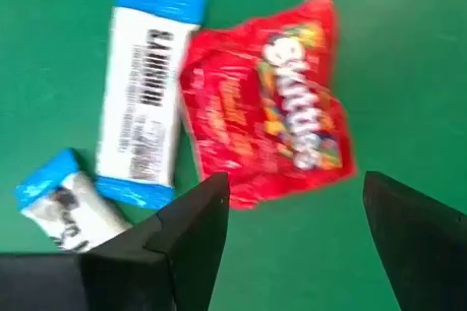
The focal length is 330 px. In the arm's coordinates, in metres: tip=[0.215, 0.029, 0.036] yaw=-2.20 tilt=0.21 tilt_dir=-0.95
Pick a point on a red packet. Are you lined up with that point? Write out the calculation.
Red packet: pixel (274, 128)
Spot straight below the gripper: (288, 162)
Gap right in the image ≈ -0.007 m
Gap up in the image ≈ 0.015 m
Image right, in the arm's axes = (cos(yaw), sin(yaw)) = (cos(-2.20), sin(-2.20)) = (-0.589, -0.808)
Image up, in the arm's axes = (-sin(yaw), cos(yaw)) = (0.808, -0.589)
Move = gap right × image right + gap up × image up = -0.007 × (-0.589, -0.808) + 0.015 × (0.808, -0.589) = (0.016, -0.003) m
Target = tip + move = (0.215, 0.029) + (0.016, -0.003) = (0.231, 0.026) m
Distance to move = √(0.016² + (-0.003)²) = 0.016 m
Lined up (within 0.02 m)? 0.016 < 0.02, so yes
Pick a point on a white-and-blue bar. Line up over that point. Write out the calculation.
White-and-blue bar: pixel (147, 98)
Spot straight below the gripper: (288, 162)
Gap right in the image ≈ -0.059 m
Gap up in the image ≈ 0.029 m
Image right, in the arm's axes = (cos(yaw), sin(yaw)) = (cos(-2.20), sin(-2.20)) = (-0.589, -0.808)
Image up, in the arm's axes = (-sin(yaw), cos(yaw)) = (0.808, -0.589)
Move = gap right × image right + gap up × image up = -0.059 × (-0.589, -0.808) + 0.029 × (0.808, -0.589) = (0.058, 0.031) m
Target = tip + move = (0.215, 0.029) + (0.058, 0.031) = (0.273, 0.060) m
Distance to move = √(0.058² + 0.031²) = 0.066 m
Lined up before the move (within 0.02 m)? 0.066 ≥ 0.02, so no
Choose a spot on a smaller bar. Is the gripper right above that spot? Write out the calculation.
Smaller bar: pixel (64, 198)
Spot straight below the gripper: (288, 162)
Gap right in the image ≈ -0.097 m
Gap up in the image ≈ -0.015 m
Image right, in the arm's axes = (cos(yaw), sin(yaw)) = (cos(-2.20), sin(-2.20)) = (-0.589, -0.808)
Image up, in the arm's axes = (-sin(yaw), cos(yaw)) = (0.808, -0.589)
Move = gap right × image right + gap up × image up = -0.097 × (-0.589, -0.808) + (-0.015) × (0.808, -0.589) = (0.045, 0.087) m
Target = tip + move = (0.215, 0.029) + (0.045, 0.087) = (0.260, 0.116) m
Distance to move = √(0.045² + 0.087²) = 0.098 m
Lined up (within 0.02 m)? 0.098 ≥ 0.02, so no
